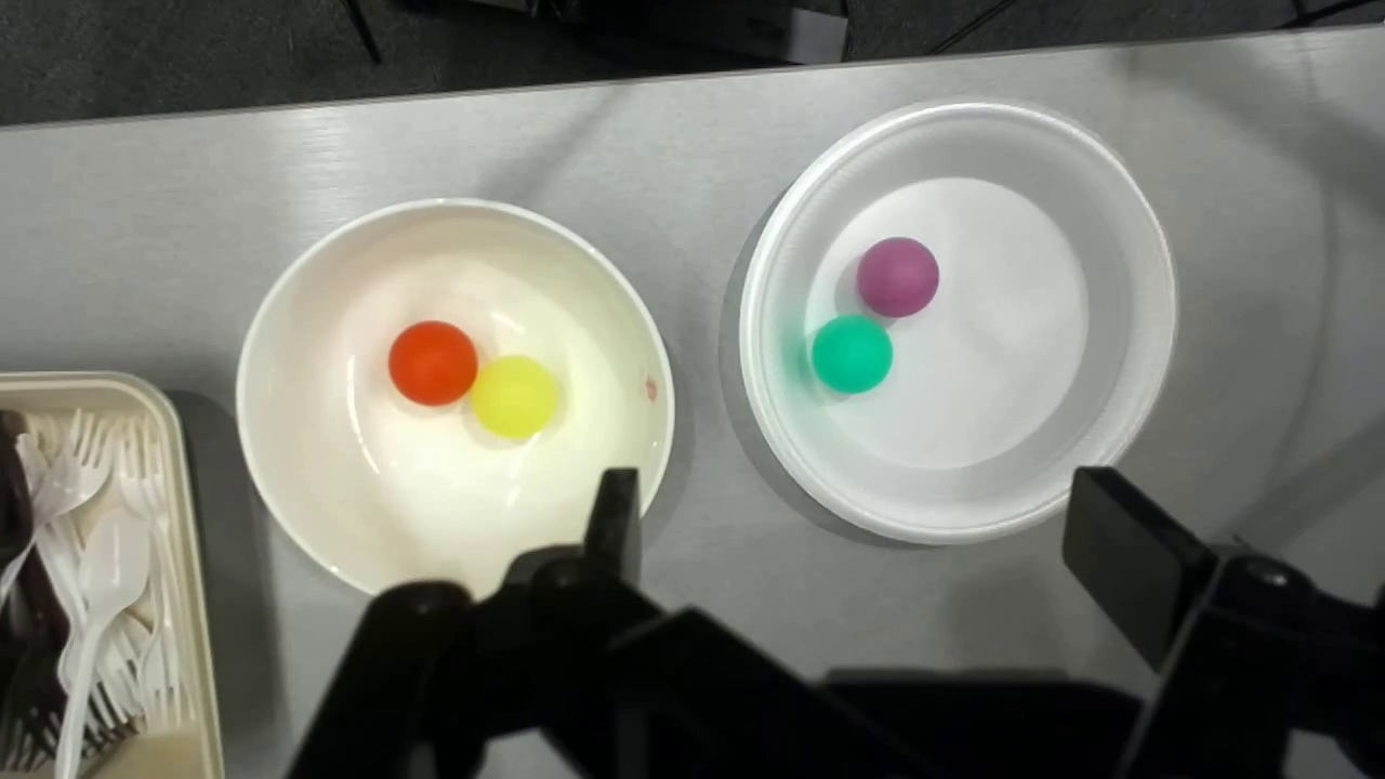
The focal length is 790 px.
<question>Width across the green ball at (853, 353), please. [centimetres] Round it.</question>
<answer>4 centimetres</answer>
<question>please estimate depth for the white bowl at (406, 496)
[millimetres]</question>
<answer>386 millimetres</answer>
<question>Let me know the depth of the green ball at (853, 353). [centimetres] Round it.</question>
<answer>39 centimetres</answer>
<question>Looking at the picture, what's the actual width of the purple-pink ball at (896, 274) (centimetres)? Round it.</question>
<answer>4 centimetres</answer>
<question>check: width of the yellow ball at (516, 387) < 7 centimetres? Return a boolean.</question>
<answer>true</answer>
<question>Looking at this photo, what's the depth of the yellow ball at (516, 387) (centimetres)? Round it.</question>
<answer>37 centimetres</answer>
